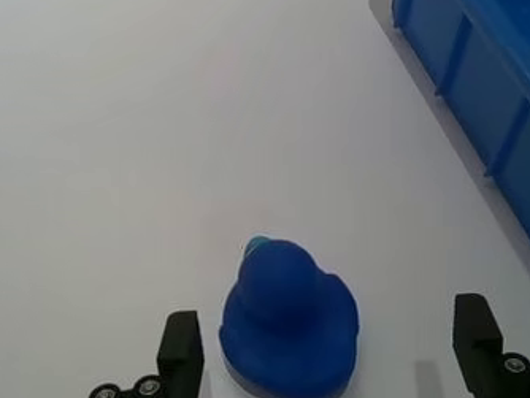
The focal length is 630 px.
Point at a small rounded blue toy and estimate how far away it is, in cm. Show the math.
Pixel: (291, 324)
Edges: (225, 303), (356, 351)
Size in the image = √((356 − 225)² + (351 − 303)²) = 140 px
Real size ≈ 4.5 cm
Distance from the camera = focal length × real size / size in the image = 630 × 4.5 / 140 = 20.2 cm
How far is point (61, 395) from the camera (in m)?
0.199
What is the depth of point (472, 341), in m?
0.163
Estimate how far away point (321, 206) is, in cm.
25.0
